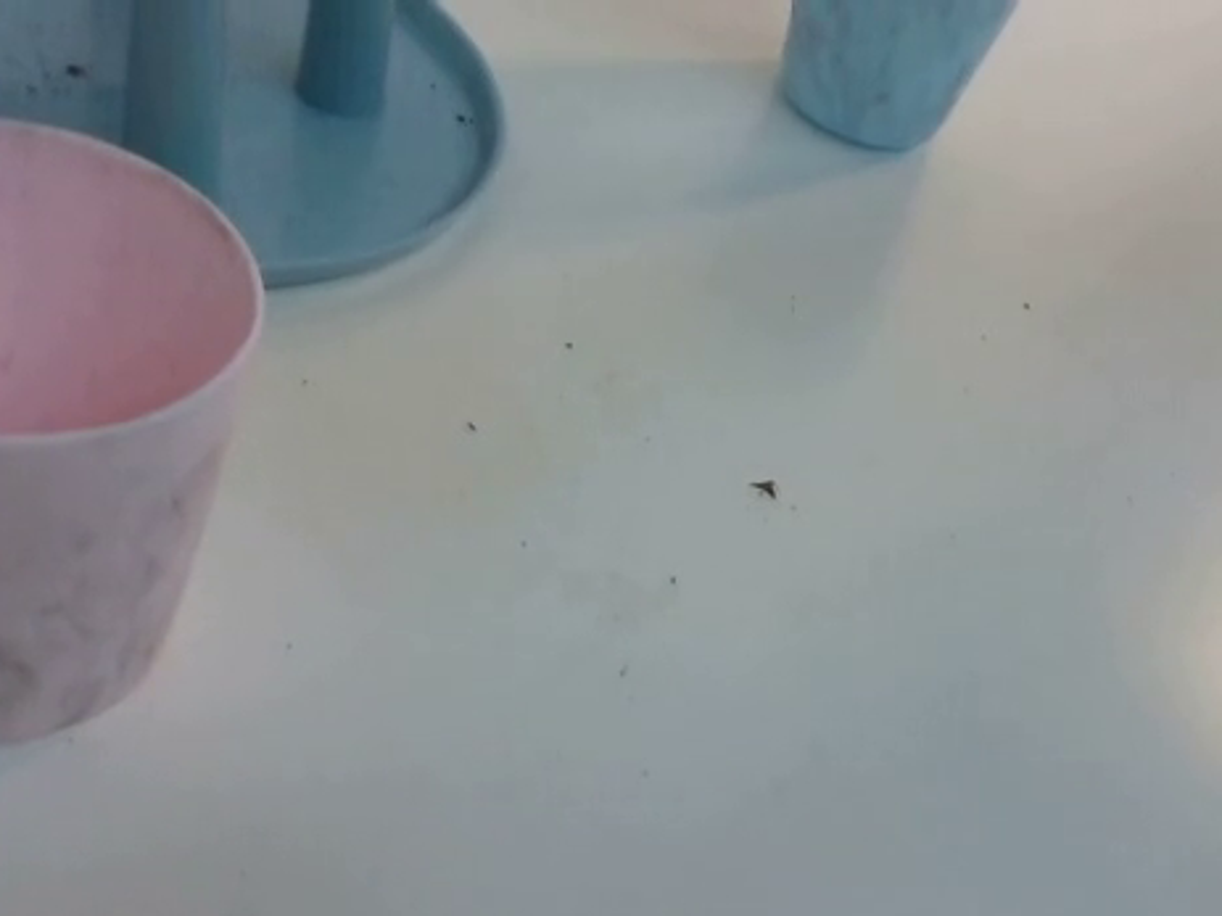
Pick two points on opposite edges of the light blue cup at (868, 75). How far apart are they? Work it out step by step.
True size ~ 6.3 cm
Edge pixels: (782, 75), (972, 75)
Size in the image = 972 - 782 = 190 px
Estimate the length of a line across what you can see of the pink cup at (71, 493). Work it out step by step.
True size ~ 10.3 cm
Edge pixels: (71, 135), (71, 721)
Size in the image = 721 - 135 = 586 px
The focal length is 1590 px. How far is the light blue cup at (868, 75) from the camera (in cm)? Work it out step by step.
Distance from the camera = focal length * true size / size in the image = 1590 * 6.3 / 190 = 52.7 cm
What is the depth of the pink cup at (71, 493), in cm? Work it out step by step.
Distance from the camera = focal length * true size / size in the image = 1590 * 10.3 / 586 = 27.9 cm
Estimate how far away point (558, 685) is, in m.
0.34
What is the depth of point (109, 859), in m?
0.28
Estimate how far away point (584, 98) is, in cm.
50.0
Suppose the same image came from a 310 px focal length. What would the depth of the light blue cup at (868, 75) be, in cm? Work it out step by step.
Distance from the camera = focal length * true size / size in the image = 310 * 6.3 / 190 = 10.3 cm
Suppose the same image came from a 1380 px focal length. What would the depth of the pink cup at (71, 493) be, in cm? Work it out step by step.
Distance from the camera = focal length * true size / size in the image = 1380 * 10.3 / 586 = 24.3 cm
